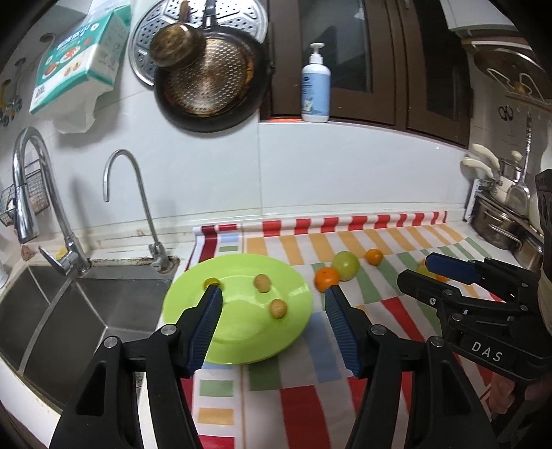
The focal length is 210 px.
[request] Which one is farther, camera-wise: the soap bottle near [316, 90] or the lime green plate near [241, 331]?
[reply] The soap bottle is further.
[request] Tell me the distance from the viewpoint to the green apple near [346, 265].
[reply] I'd say 33 cm.
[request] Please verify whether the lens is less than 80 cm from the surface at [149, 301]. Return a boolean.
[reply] True
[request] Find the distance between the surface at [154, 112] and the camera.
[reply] It's about 33 cm away.
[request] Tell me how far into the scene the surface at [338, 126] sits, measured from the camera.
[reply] Around 39 cm.
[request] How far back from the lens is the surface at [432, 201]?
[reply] 51 cm.
